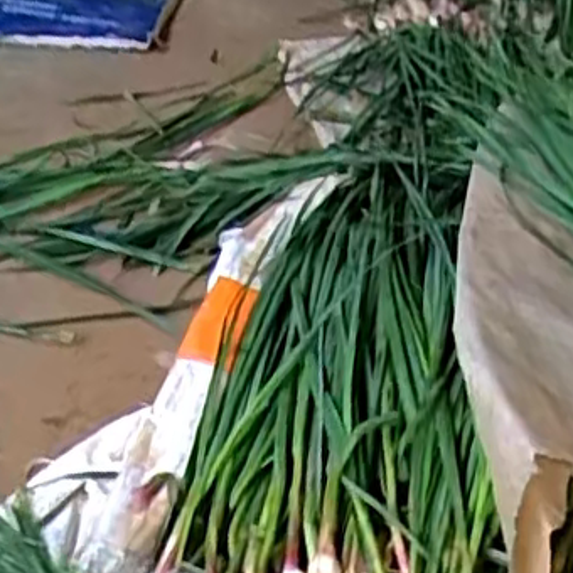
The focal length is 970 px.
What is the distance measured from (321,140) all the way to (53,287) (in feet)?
1.35

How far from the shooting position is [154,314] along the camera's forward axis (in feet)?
3.07

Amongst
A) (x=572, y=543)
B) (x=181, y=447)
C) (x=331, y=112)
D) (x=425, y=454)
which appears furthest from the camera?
(x=331, y=112)

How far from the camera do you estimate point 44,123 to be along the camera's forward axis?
1.24 meters

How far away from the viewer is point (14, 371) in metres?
0.88

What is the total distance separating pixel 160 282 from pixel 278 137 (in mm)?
305

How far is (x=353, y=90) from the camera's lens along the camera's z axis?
51.01 inches

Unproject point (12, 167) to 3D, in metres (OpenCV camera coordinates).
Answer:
(-0.316, -0.137, 1.123)

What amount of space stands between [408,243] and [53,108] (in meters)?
0.63

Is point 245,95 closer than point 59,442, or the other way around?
point 59,442

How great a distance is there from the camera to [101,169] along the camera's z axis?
1134 mm

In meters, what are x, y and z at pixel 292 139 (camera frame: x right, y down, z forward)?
(0.007, -0.183, 1.204)

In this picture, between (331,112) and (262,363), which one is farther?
(331,112)

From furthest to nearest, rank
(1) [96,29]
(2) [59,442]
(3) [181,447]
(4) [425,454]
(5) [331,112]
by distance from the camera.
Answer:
(1) [96,29] → (5) [331,112] → (2) [59,442] → (3) [181,447] → (4) [425,454]

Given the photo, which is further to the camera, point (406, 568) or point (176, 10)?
point (176, 10)

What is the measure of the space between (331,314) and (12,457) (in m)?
0.29

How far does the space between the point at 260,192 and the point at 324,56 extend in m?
0.43

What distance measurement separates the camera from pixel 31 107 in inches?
50.53

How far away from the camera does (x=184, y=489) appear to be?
0.72 meters

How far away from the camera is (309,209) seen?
36.01 inches

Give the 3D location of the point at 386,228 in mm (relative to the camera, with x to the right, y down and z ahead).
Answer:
(85, -49, 824)

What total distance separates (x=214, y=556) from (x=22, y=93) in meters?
0.86

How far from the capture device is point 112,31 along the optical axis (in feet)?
4.58
